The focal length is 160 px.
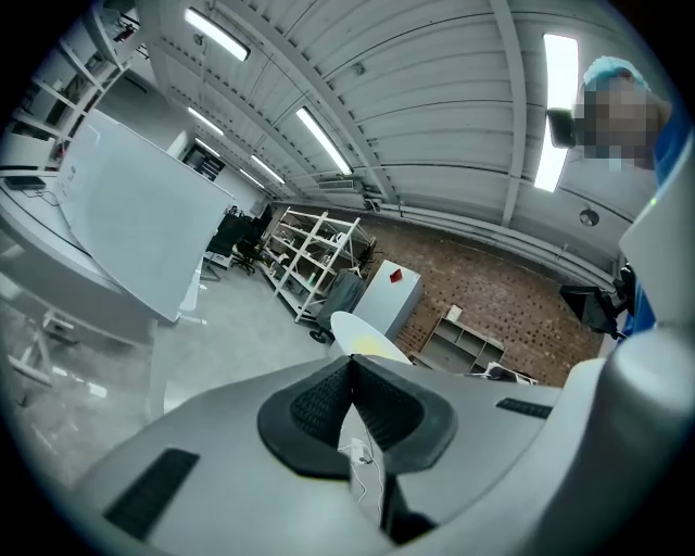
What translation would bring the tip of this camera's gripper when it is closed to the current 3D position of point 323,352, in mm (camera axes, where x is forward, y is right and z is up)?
(2012, -349, -986)

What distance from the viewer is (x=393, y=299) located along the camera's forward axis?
6.123 ft

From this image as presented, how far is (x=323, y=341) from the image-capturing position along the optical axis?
2408 mm

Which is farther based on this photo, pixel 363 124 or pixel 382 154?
pixel 382 154

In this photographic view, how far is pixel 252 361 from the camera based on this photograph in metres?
1.206

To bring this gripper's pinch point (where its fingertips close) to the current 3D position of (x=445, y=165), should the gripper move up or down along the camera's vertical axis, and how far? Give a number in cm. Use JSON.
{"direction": "up", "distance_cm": 148.2}

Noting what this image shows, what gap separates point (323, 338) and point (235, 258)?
8.479 feet

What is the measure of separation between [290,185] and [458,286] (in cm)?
500.7

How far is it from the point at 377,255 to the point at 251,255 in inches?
104.80

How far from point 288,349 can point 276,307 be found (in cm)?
106.2

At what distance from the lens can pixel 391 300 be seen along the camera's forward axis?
1876 mm

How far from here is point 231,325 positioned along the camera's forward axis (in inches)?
57.34

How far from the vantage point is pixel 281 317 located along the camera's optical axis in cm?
238.1

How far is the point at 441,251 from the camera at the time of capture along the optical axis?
2351 mm

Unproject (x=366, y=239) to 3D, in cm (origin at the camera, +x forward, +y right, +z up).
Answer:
(298.8, 34.3, 69.3)

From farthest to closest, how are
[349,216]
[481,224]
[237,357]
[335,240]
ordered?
[349,216], [335,240], [481,224], [237,357]

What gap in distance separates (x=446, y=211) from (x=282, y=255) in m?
3.357

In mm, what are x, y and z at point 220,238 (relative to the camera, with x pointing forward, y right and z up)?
(1845, -1691, 513)

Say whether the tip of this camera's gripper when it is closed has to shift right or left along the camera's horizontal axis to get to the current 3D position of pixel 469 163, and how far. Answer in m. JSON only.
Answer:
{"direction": "right", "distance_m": 1.418}

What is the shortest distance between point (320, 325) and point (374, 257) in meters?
1.451

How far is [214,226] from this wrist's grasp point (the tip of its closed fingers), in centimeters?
26.7

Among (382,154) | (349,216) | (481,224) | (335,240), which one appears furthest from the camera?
(349,216)

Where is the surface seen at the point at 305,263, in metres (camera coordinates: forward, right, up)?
(3.560, -0.935, 0.297)

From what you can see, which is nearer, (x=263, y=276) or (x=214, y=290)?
(x=214, y=290)

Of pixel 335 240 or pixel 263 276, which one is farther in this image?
pixel 263 276

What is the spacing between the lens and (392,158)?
209.5 cm

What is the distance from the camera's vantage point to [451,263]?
2.203 metres
